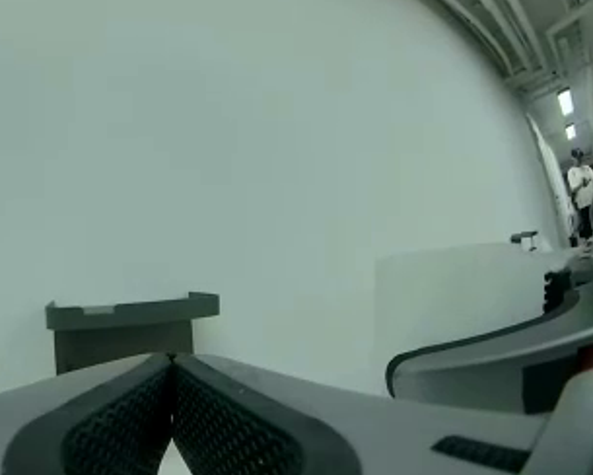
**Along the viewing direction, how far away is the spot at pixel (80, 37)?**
About 11.3 inches.

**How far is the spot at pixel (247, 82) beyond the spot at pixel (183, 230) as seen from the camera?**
The gap is 3.9 inches.

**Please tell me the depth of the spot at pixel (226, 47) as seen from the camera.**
Roughly 17.5 inches from the viewpoint.

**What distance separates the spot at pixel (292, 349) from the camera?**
I'd say 18.0 inches.

